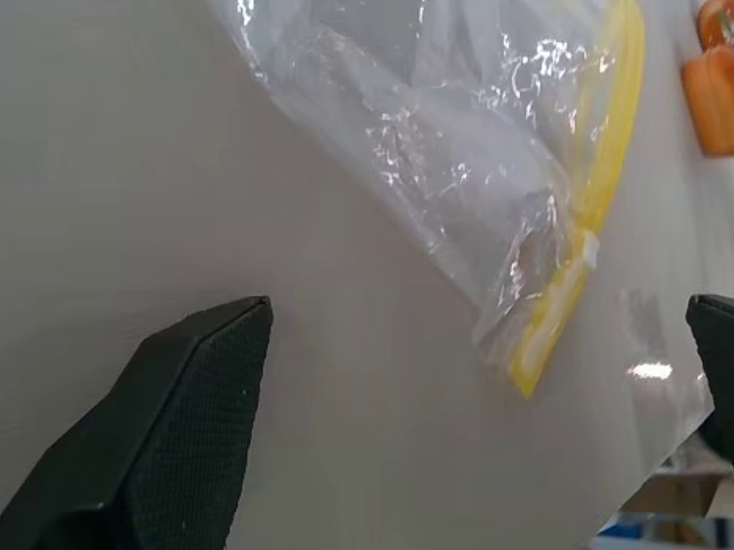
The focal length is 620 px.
- What's the range from the camera to the point at (x=730, y=103), in cm? Round it. Reply in plain English.
- Relative to the camera, the point at (x=730, y=103) sits at a depth of 38 centimeters.
- The point at (x=704, y=10) to the point at (x=730, y=103), how far, in cm? Round it. Reply in plain English.
- The vector from the point at (x=704, y=10) to the point at (x=730, y=103) has a length of 11 centimeters.
- Which sits closer to the camera, the point at (x=541, y=300) or the point at (x=205, y=123), in this frame? Reply in plain English.
- When the point at (x=541, y=300) and the point at (x=205, y=123) are compared by distance to the camera, the closer is the point at (x=205, y=123).
- Depth reading at the point at (x=704, y=10), in cm? Round it. Reply in plain English.
- The point at (x=704, y=10) lies at roughly 44 centimeters from the camera.
